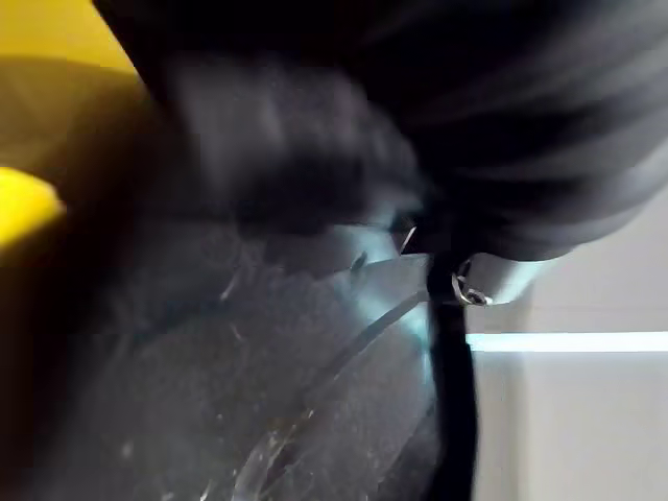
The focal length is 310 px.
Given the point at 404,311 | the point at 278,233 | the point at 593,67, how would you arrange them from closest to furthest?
the point at 593,67 → the point at 278,233 → the point at 404,311

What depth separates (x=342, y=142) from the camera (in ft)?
0.223

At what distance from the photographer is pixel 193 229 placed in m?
0.067

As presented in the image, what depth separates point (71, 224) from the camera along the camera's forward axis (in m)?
0.066

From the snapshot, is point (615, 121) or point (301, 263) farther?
point (301, 263)

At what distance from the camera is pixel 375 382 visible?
89mm

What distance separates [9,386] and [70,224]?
0.123ft

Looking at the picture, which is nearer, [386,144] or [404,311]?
[386,144]

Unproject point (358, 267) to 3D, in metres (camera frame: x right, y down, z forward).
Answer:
(0.005, 0.002, 0.090)

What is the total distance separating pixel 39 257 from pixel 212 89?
45mm

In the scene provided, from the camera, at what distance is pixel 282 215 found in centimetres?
7.6

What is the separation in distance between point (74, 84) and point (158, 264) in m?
0.049

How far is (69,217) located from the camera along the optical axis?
0.067m

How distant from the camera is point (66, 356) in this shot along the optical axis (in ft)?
0.184

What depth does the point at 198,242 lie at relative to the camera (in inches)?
2.61

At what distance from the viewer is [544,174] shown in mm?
63

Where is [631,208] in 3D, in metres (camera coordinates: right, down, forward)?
(0.068, -0.013, 0.072)

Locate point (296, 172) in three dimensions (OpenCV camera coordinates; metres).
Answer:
(-0.010, -0.021, 0.073)

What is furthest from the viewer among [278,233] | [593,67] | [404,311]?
[404,311]

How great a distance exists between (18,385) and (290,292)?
0.065 meters

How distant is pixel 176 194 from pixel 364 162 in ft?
0.135

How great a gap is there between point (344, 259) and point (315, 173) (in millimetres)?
25

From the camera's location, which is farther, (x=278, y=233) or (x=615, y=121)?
(x=278, y=233)
